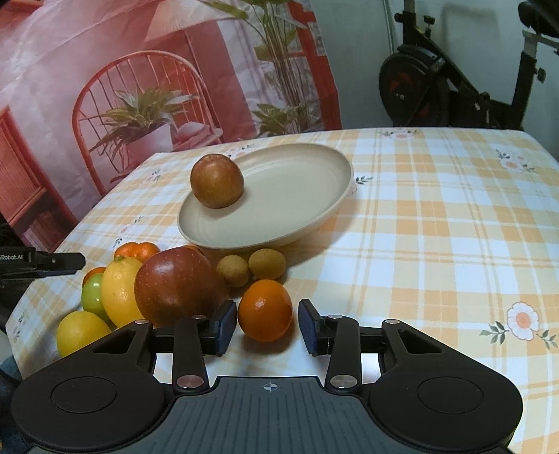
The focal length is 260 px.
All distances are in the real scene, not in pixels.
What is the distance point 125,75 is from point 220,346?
2.488ft

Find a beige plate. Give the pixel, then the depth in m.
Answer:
[300,196], 0.276 m

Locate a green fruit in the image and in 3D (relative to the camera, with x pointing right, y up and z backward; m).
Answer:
(93, 297), at (-0.165, -0.050, -0.204)

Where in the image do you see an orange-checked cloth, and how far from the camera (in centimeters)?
(437, 227), 18.9 centimeters

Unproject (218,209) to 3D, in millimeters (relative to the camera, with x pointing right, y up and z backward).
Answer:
(-57, 41, -303)

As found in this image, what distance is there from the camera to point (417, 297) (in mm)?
154

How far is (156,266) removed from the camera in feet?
0.514

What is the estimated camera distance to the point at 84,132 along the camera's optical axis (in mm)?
540

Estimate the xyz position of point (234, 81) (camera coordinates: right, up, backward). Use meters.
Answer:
(-0.102, 0.513, -0.701)

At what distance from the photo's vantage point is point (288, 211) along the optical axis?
26.3 cm

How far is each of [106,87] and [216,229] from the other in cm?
60.9

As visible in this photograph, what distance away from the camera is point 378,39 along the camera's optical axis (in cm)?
103.8

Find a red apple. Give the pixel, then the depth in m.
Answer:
(180, 288), 0.152 m

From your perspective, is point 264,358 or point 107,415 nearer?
point 107,415

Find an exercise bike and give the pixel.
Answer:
(454, 84)

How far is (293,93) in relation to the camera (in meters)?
0.812

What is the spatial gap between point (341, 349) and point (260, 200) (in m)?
0.236

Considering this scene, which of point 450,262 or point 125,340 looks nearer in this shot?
point 125,340

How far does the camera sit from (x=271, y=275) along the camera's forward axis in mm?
198

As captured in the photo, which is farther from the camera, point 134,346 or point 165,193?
point 165,193

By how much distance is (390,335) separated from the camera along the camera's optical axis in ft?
0.256

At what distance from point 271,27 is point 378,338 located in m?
0.940

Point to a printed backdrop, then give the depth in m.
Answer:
(140, 87), 0.567 m
